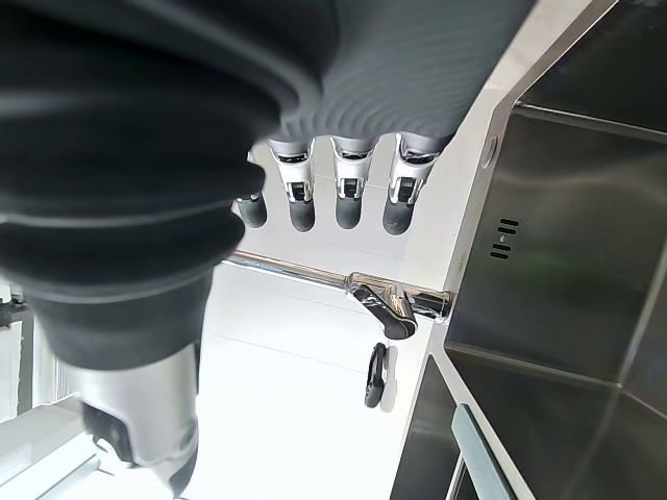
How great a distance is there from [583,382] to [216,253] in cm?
46.2

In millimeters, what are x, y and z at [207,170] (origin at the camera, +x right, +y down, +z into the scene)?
(-19, -16, 56)

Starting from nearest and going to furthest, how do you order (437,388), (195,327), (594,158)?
(195,327) → (594,158) → (437,388)

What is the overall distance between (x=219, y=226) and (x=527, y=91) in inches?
13.96

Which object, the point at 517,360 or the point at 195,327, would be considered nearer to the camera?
the point at 195,327

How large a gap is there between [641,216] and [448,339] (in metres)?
0.235

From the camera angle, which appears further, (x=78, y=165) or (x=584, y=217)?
(x=584, y=217)

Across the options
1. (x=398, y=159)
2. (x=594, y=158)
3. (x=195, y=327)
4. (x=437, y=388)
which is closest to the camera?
(x=195, y=327)

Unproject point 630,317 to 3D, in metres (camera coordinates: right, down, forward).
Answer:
(0.344, 0.056, 0.355)

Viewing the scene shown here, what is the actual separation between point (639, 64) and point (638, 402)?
333 mm

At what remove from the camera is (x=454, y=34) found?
2.25 inches

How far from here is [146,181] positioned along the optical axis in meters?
0.049

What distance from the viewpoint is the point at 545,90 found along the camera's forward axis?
292mm

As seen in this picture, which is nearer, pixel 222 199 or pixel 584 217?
pixel 222 199

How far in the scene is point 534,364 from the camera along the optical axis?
0.383 meters

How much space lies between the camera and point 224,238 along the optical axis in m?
0.064

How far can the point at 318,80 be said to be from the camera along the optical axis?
63mm

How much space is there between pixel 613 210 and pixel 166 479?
449 mm

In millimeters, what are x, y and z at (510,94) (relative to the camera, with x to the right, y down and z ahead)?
(204, -181, 343)

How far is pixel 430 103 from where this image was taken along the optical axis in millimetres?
77

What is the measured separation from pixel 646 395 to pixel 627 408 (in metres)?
0.034

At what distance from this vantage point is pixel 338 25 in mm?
54

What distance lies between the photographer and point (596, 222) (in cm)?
34.5
